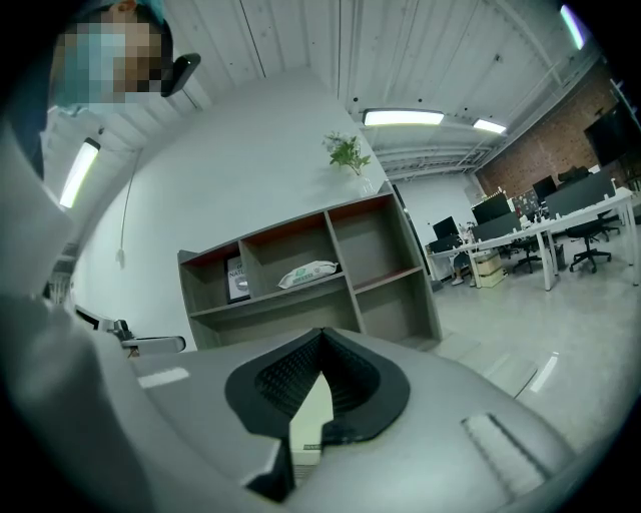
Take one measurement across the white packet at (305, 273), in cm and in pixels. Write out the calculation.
Real size ≈ 19.1 cm
Edges: (279, 283), (333, 263)
Size in the image = √((333 − 279)² + (283 − 263)²) = 58 px
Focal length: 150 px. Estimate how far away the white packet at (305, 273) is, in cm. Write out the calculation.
Depth = focal length × real size ÷ size in the image = 150 × 19.1 ÷ 58 = 49.4 cm
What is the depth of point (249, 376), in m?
0.04
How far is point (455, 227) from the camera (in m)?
2.26
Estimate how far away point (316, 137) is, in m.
0.69
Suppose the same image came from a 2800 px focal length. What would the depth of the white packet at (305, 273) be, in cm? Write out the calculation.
Depth = focal length × real size ÷ size in the image = 2800 × 19.1 ÷ 58 = 922.1 cm
